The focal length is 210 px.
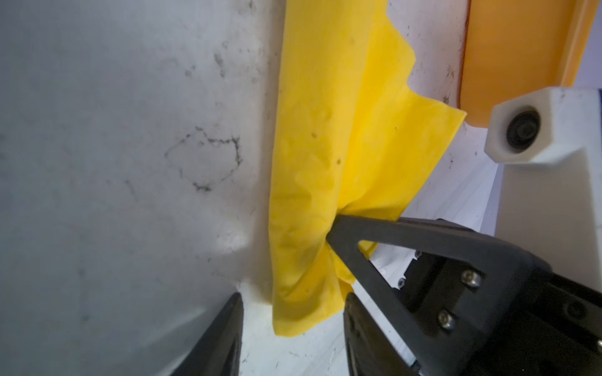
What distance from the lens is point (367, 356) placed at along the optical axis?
67mm

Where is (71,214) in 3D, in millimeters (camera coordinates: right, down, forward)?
(-60, 7, 57)

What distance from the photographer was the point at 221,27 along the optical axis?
69 mm

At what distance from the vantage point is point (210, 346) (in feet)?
0.214

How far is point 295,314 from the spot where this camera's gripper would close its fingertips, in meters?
0.009

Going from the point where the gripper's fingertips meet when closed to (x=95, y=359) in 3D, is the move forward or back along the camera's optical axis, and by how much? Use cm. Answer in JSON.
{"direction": "back", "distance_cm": 2.6}

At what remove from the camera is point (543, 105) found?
0.309ft

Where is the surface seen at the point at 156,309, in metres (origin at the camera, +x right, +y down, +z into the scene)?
(-0.050, 0.042, 0.076)

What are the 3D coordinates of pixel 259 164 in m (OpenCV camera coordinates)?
(-0.015, -0.008, 0.089)

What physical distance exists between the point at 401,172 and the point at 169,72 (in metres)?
0.105

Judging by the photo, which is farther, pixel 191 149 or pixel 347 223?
pixel 347 223

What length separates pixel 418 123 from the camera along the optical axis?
0.107m

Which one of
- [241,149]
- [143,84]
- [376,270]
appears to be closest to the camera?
[143,84]

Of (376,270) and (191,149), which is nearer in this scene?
(191,149)

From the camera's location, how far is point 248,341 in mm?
106

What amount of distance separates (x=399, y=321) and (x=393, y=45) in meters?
0.117

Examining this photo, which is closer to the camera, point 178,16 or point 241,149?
point 178,16

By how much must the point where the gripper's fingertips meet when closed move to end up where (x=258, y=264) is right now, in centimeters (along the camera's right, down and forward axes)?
(-1.7, -1.6, 0.6)

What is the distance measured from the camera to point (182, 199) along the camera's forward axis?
7.3 centimetres

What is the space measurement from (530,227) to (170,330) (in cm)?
17.5

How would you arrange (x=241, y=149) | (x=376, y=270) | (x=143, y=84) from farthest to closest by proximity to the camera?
(x=376, y=270) > (x=241, y=149) > (x=143, y=84)

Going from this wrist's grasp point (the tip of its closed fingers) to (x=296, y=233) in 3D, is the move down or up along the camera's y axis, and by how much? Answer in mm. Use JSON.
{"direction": "up", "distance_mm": 32}

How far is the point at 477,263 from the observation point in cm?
9.1

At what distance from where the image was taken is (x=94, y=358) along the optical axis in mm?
67

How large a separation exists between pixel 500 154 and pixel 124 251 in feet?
0.570

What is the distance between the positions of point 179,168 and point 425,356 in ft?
0.418

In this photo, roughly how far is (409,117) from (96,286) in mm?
140
